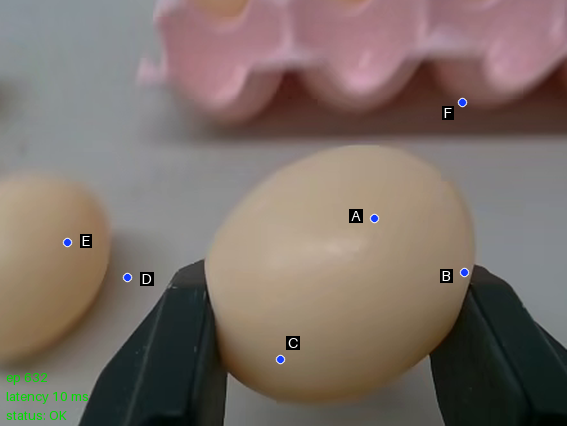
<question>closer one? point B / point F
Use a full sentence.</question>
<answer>Depth-wise, of point B and point F, the nearer is point B.</answer>
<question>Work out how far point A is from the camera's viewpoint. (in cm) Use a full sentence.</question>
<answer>The camera sees point A at a depth of 7.4 cm.</answer>
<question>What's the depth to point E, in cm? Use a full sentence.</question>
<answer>The photo places point E at a depth of 11.7 cm.</answer>
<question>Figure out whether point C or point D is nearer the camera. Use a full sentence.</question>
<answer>Between point D and point C, the lens is nearest to point C.</answer>
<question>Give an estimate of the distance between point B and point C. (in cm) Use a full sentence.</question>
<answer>The actual distance between point B and point C is close to 3.1 cm.</answer>
